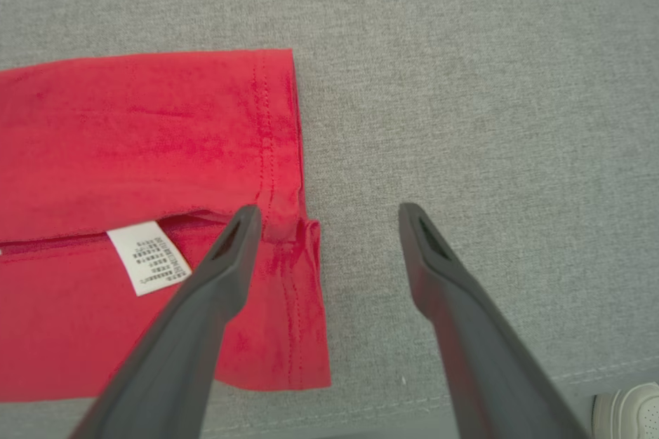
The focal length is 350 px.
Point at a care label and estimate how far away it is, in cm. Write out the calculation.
Position in the image: (158, 268)
Edge pixels: (136, 225), (165, 286)
Apparent span = √((165 − 136)² + (286 − 225)²) = 68 px
Physical span ≈ 2.8 cm
Depth = focal length × physical span ÷ apparent span = 350 × 2.8 ÷ 68 = 14.4 cm
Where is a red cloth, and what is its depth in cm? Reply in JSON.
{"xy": [27, 158], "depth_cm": 14.9}
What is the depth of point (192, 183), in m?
0.15
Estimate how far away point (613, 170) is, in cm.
16.7
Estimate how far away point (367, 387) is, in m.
0.16
